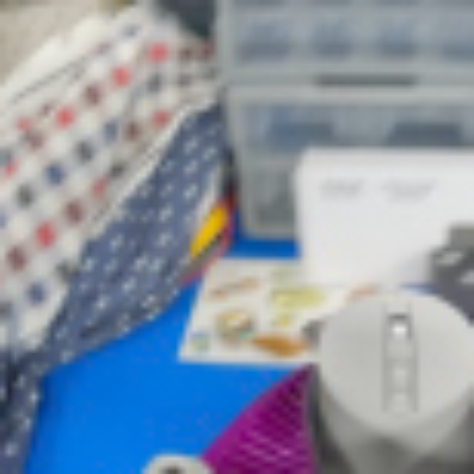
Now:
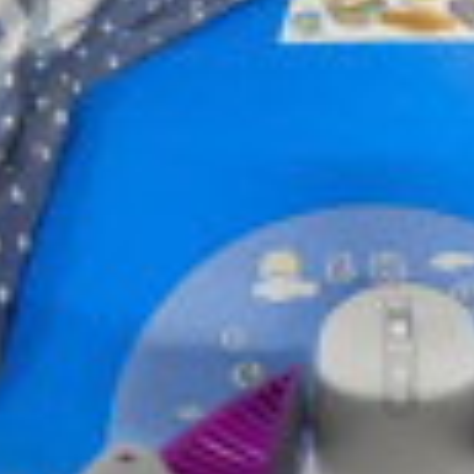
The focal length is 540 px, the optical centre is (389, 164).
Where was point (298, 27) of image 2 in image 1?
[193, 345]
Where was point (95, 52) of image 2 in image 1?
[54, 350]
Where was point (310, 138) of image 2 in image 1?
[194, 438]
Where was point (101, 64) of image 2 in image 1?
[59, 358]
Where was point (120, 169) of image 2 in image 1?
[74, 440]
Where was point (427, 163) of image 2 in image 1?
hidden
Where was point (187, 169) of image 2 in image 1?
[117, 449]
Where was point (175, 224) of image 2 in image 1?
out of view
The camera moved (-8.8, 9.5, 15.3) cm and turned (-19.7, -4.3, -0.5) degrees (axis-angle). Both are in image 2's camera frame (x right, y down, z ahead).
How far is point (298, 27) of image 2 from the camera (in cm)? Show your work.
In image 1: (193, 345)
Lens distortion: too large to triangulate
Depth by eye ≈ 36.3 cm
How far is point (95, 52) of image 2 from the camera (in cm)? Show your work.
In image 1: (54, 350)
Lens distortion: too large to triangulate
Depth by eye ≈ 32.3 cm
